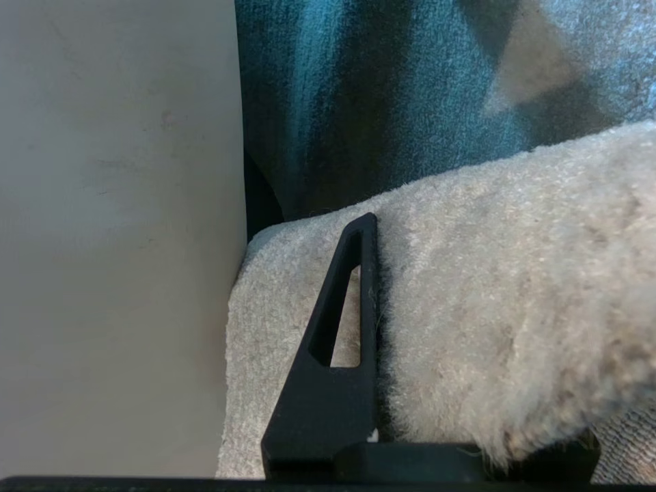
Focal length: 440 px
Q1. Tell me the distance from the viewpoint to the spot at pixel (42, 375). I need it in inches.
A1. 6.0 in

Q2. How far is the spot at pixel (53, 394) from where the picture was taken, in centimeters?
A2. 16.2 cm

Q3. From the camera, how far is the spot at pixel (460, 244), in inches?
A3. 4.2 in

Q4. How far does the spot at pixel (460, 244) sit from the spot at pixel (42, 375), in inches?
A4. 5.5 in

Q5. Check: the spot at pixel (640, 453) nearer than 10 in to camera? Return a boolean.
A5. true

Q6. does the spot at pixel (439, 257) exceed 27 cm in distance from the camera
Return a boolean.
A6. false

